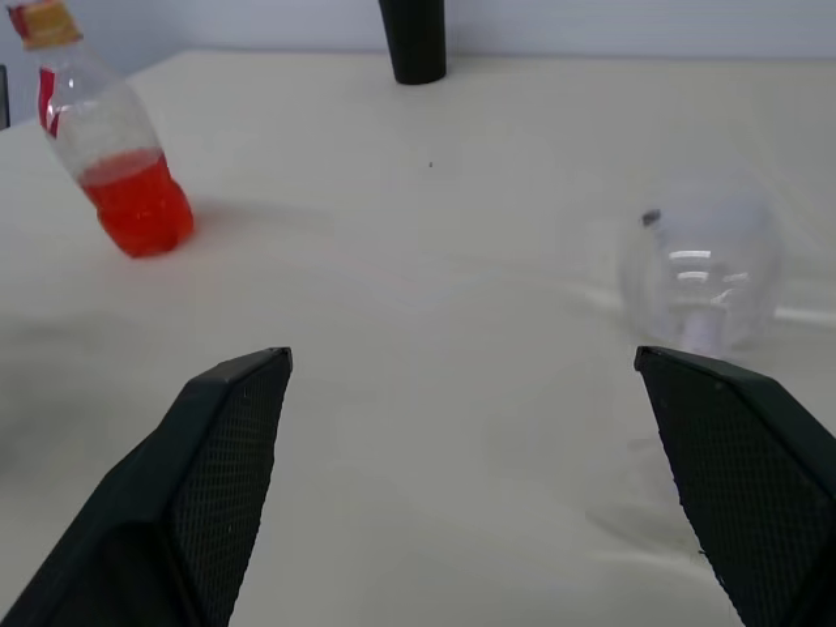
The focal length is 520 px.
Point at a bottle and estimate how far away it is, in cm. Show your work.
Pixel: (92, 114)
Edges: (52, 147), (140, 103)
Span in the image = √((140 − 52)² + (147 − 103)²) = 98 px
Physical span ≈ 6.1 cm
Depth = focal length × physical span / span in the image = 520 × 6.1 / 98 = 32.4 cm
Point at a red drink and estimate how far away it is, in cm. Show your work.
Pixel: (140, 203)
Edges: (114, 155), (164, 251)
Span in the image = √((164 − 114)² + (251 − 155)²) = 108 px
Physical span ≈ 7.4 cm
Depth = focal length × physical span / span in the image = 520 × 7.4 / 108 = 35.6 cm
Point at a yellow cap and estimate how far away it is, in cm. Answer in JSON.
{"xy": [45, 25], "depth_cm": 28.9}
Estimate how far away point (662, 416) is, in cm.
9.3
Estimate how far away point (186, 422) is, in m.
0.068
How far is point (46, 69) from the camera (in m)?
0.301
